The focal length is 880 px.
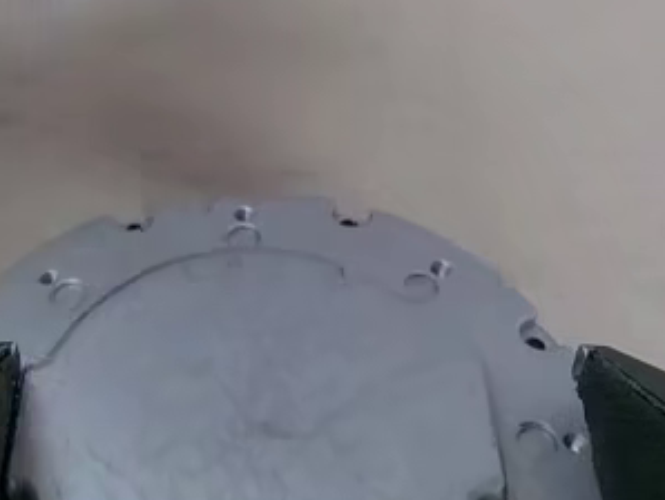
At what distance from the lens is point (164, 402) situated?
0.098 meters

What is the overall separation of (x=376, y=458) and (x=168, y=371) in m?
0.025

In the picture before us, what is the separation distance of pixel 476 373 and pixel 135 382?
3.9cm

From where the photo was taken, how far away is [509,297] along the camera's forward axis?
118 mm

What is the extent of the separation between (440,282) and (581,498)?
0.105ft

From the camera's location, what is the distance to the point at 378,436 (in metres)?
0.098

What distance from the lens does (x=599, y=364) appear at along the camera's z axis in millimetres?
100

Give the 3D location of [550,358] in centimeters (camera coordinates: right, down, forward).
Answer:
(2.6, 1.3, 11.2)

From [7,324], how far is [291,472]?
0.136 ft

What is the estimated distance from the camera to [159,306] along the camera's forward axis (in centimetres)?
10.8

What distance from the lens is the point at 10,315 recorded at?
0.356ft

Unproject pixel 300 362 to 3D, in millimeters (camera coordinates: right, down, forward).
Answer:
(-4, 13, 104)

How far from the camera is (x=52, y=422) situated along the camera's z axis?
96 millimetres

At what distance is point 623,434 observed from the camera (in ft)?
0.309

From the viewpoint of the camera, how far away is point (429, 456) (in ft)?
0.317

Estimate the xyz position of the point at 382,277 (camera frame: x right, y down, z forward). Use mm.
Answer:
(6, 4, 118)

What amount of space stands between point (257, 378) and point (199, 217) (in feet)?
0.097

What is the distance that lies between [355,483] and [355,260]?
0.035m
